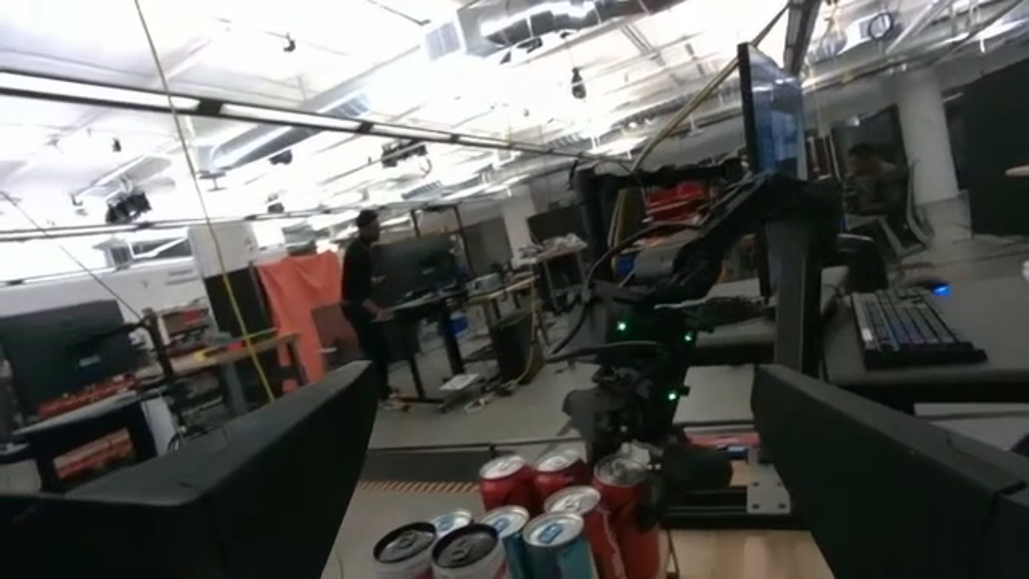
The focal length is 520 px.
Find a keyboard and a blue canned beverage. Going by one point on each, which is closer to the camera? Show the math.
Keyboard: at (909, 336), depth ≈ 88.1 cm
Blue canned beverage: at (555, 531), depth ≈ 42.8 cm
Depths: 42.8 < 88.1
Closer to the camera: blue canned beverage
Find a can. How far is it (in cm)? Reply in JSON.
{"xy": [402, 552], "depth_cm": 42.0}
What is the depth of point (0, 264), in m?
4.018
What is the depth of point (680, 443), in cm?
49.7
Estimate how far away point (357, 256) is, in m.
4.339
